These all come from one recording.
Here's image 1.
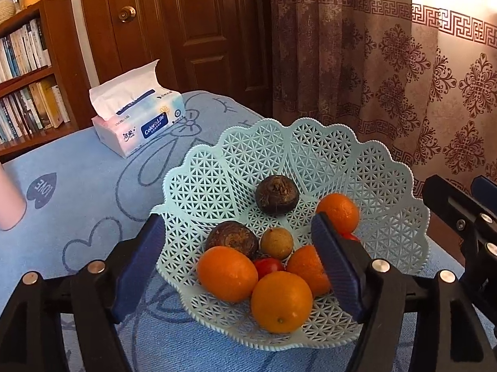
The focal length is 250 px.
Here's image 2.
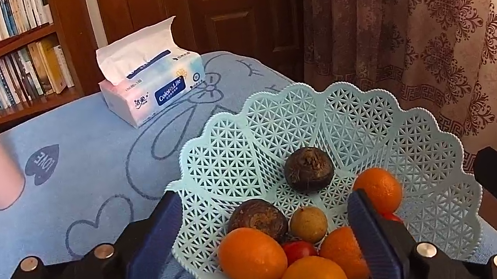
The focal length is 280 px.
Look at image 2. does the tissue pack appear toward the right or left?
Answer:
Left
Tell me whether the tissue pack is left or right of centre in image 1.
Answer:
Left
